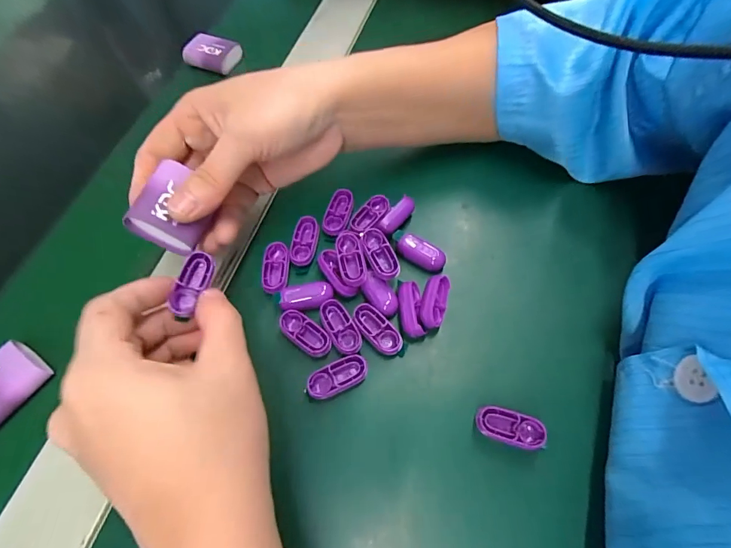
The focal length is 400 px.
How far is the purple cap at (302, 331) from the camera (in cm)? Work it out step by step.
Edge pixels: (281, 314), (329, 352)
Real size ≈ 3.5 cm
Size in the image = √((329 − 281)² + (352 − 314)²) = 61 px
Distance from the camera = focal length × real size ÷ size in the image = 400 × 3.5 ÷ 61 = 23.0 cm
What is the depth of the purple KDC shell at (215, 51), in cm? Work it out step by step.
Edge pixels: (185, 45), (239, 61)
Real size ≈ 5.2 cm
Size in the image = √((239 − 185)² + (61 − 45)²) = 56 px
Distance from the camera = focal length × real size ÷ size in the image = 400 × 5.2 ÷ 56 = 37.1 cm
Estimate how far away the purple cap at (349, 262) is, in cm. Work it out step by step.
Edge pixels: (346, 230), (357, 287)
Real size ≈ 3.5 cm
Size in the image = √((357 − 346)² + (287 − 230)²) = 58 px
Distance from the camera = focal length × real size ÷ size in the image = 400 × 3.5 ÷ 58 = 24.1 cm
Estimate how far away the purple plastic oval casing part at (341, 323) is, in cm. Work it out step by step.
Edge pixels: (326, 301), (355, 354)
Real size ≈ 3.5 cm
Size in the image = √((355 − 326)² + (354 − 301)²) = 60 px
Distance from the camera = focal length × real size ÷ size in the image = 400 × 3.5 ÷ 60 = 23.3 cm
